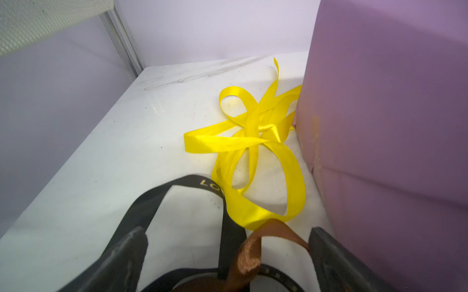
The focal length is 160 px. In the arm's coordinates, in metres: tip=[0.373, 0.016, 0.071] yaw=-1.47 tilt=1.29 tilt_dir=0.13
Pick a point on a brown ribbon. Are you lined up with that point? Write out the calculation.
Brown ribbon: at (244, 269)
Where the gripper would land if it went straight down: (237, 259)
Gap right in the picture ≈ 0.005 m
Gap up in the picture ≈ -0.008 m
Picture right, in the arm's axes = (cos(yaw), sin(yaw)) = (cos(-1.47), sin(-1.47)) = (0.101, -0.995)
Picture up, in the arm's axes = (-sin(yaw), cos(yaw)) = (0.995, 0.101)
Move = gap right × picture right + gap up × picture up = 0.005 × (0.101, -0.995) + (-0.008) × (0.995, 0.101) = (-0.007, -0.006) m
Target = tip + move = (0.373, 0.016) + (-0.007, -0.006) = (0.366, 0.010) m
Distance to move = √((-0.007)² + (-0.006)²) = 0.009 m
Lined up (within 0.02 m)? 0.009 < 0.02, so yes
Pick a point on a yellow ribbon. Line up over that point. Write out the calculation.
Yellow ribbon: at (265, 118)
Where the gripper would land if it went straight down: (237, 259)
Gap right in the picture ≈ 0.046 m
Gap up in the picture ≈ 0.159 m
Picture right, in the arm's axes = (cos(yaw), sin(yaw)) = (cos(-1.47), sin(-1.47)) = (0.101, -0.995)
Picture up, in the arm's axes = (-sin(yaw), cos(yaw)) = (0.995, 0.101)
Move = gap right × picture right + gap up × picture up = 0.046 × (0.101, -0.995) + 0.159 × (0.995, 0.101) = (0.163, -0.030) m
Target = tip + move = (0.373, 0.016) + (0.163, -0.030) = (0.536, -0.014) m
Distance to move = √(0.163² + (-0.030)²) = 0.166 m
Lined up to begin with (within 0.02 m)? 0.166 ≥ 0.02, so no
